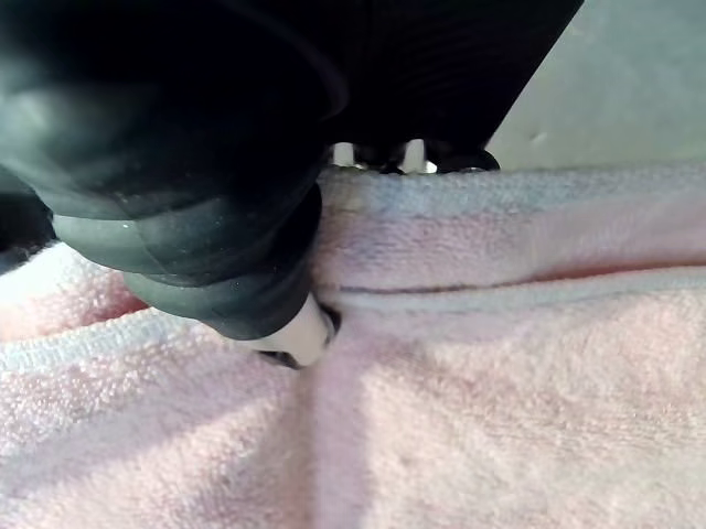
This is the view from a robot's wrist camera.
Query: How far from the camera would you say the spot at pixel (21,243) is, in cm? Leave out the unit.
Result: 10.8
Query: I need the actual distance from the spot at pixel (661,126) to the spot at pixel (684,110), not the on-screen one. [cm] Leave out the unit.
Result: 1.8
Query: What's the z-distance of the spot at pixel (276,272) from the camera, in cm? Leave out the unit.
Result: 6.4
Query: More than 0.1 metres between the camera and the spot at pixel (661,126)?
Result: Yes.
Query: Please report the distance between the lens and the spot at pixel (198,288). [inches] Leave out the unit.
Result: 2.4
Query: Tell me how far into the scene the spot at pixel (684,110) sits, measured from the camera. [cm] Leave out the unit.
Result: 19.1
